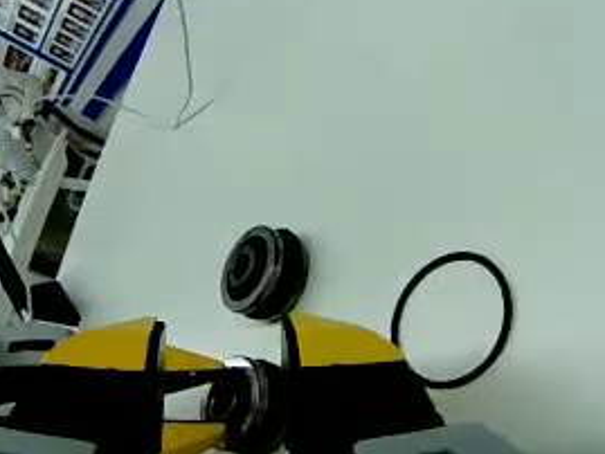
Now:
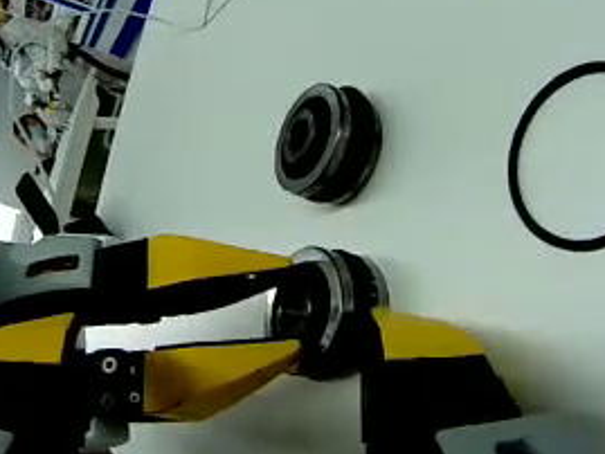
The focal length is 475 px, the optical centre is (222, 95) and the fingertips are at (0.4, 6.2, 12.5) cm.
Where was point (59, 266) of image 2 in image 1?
[37, 347]
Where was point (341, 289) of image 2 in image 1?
[260, 391]
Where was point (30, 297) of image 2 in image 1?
[13, 368]
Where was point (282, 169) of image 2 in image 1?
[226, 291]
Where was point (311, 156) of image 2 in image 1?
[249, 283]
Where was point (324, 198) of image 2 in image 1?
[257, 316]
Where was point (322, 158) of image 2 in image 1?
[258, 286]
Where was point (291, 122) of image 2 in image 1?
[236, 254]
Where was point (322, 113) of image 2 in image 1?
[261, 250]
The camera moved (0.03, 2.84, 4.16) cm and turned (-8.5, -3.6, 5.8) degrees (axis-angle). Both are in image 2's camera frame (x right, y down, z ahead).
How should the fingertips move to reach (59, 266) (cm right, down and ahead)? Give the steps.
Match in image 1: (37, 347)
Lens distortion: too large to triangulate
Estimated depth ≈ 16.5 cm
Right of the camera ≈ -6.2 cm
Down from the camera ≈ 6.5 cm
Offset = (right, down, depth) - fingertips = (-6.2, 6.5, 16.5) - (0.4, 6.2, 12.5) = (-6.6, 0.3, 4.0) cm
If I closed now, would that point be between the fingertips? no
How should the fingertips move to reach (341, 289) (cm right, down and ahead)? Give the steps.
Match in image 1: (260, 391)
Lens distortion: noticeable, but triangulation still works here
Corrected for the turn = (260, 391) rotated by (8.5, 3.6, -5.8) degrees = (311, 297)
Disparity in x = 311 - 341 = -30 px
Pixels from centre = 311 - 222 = 89 px
Depth = (focal length · move right - pixels from centre · move ahead) / disparity = (475 · 0.03 - 89 · 4.16) / (-30) = (14.25 - 370.24) / (-30) = -355.99 / (-30) = 11.9 cm
Right of the camera ≈ 3.2 cm
Down from the camera ≈ 5.3 cm
Offset = (right, down, depth) - fingertips = (3.2, 5.3, 11.9) - (0.4, 6.2, 12.5) = (2.8, -0.9, -0.6) cm
If I closed now, would that point be between the fingertips? maybe
